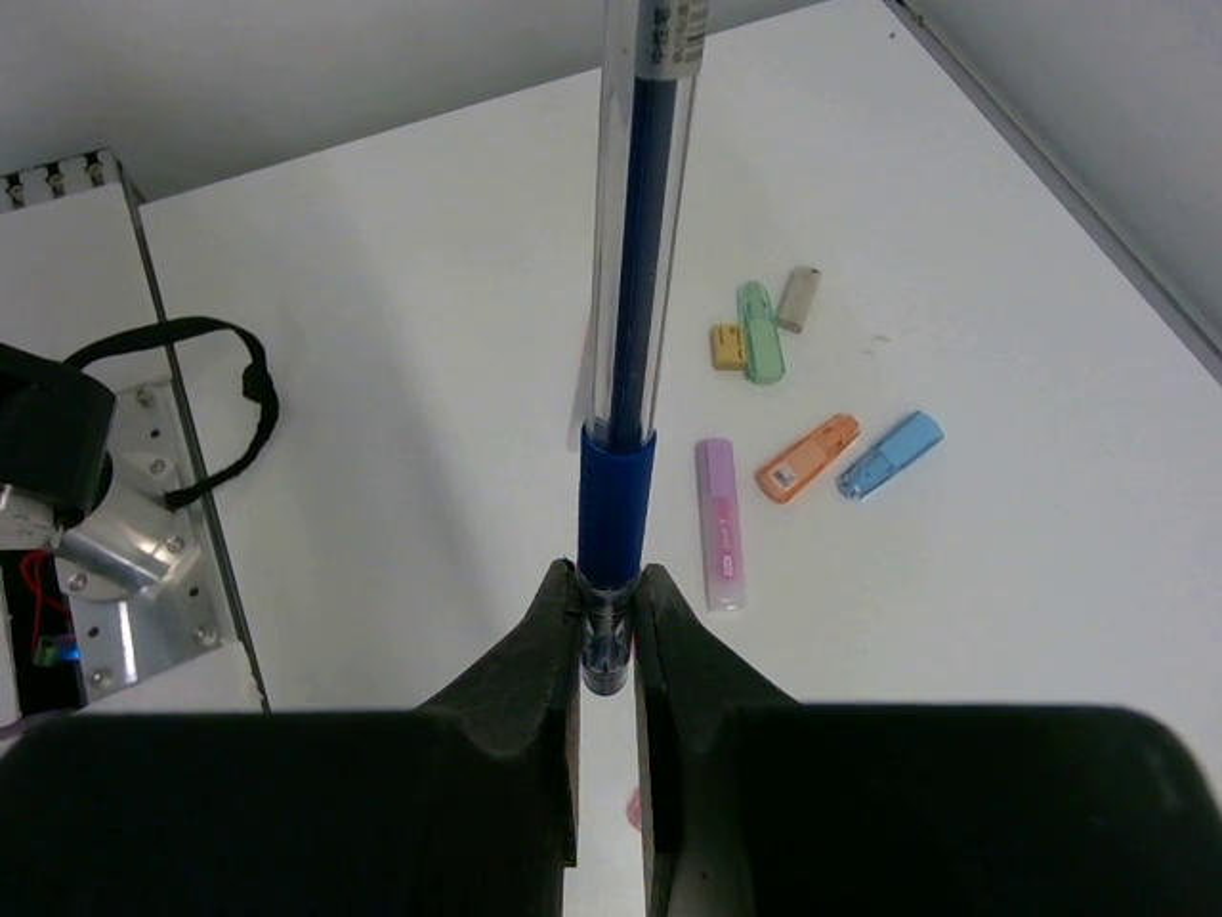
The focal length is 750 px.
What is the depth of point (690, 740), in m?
0.065
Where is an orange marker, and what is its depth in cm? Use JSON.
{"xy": [816, 449], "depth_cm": 51.3}
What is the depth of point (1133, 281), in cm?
60.5
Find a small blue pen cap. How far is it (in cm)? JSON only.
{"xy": [919, 430], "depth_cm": 51.9}
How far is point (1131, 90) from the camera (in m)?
0.606
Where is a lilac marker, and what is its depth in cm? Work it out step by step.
Location: (715, 453)
Opposite edges: (712, 439), (727, 610)
Size in pixels = √((727 - 712)² + (610 - 439)²) = 172 px
Actual size ≈ 11.5 cm
Depth = focal length × actual size / size in pixels = 750 × 11.5 / 172 = 50.1 cm
